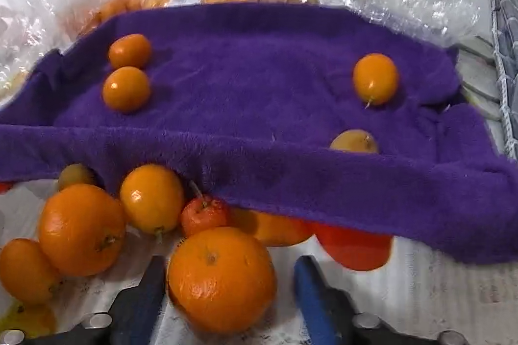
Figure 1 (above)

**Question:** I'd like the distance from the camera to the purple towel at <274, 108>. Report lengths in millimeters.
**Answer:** approx. 189 millimeters

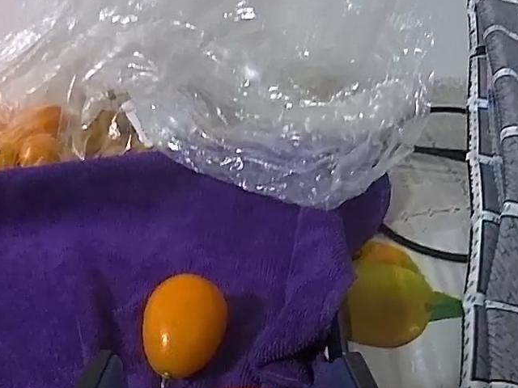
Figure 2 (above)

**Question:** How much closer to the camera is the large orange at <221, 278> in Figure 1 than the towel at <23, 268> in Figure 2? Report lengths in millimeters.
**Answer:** 157 millimeters

